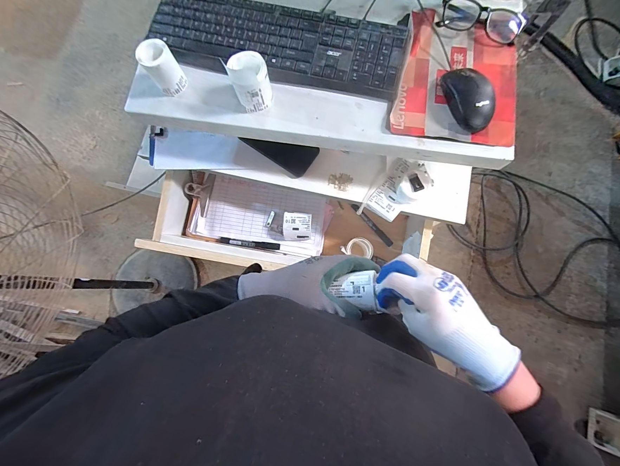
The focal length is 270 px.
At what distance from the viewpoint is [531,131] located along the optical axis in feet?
5.244

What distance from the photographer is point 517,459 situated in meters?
0.190

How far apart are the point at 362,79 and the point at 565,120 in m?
1.892

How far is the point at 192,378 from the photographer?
18.5 centimetres

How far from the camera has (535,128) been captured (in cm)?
160.0

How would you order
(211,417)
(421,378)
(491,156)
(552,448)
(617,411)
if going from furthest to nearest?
(617,411) → (491,156) → (552,448) → (421,378) → (211,417)

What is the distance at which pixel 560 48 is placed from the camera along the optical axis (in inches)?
67.19

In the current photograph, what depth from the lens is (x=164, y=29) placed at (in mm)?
446

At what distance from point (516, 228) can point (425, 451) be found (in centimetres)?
167.5

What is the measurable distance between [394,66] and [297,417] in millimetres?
477

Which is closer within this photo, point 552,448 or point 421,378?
point 421,378

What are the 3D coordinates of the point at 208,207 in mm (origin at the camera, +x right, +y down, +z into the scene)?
(-243, -62, 643)

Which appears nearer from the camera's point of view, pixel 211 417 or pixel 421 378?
pixel 211 417

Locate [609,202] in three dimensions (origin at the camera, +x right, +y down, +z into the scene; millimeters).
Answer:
(1668, -169, 1494)

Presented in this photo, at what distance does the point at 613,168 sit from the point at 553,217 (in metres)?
0.464

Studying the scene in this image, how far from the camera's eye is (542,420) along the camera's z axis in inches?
9.93

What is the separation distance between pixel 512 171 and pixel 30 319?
8.603 ft

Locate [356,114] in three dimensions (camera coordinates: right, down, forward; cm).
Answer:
(7.4, -18.9, 43.0)

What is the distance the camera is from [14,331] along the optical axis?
1.235 m

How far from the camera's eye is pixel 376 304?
349mm

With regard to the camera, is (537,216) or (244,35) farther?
(537,216)

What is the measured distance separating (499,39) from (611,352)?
66.05 inches

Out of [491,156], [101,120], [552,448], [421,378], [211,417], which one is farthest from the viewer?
[101,120]
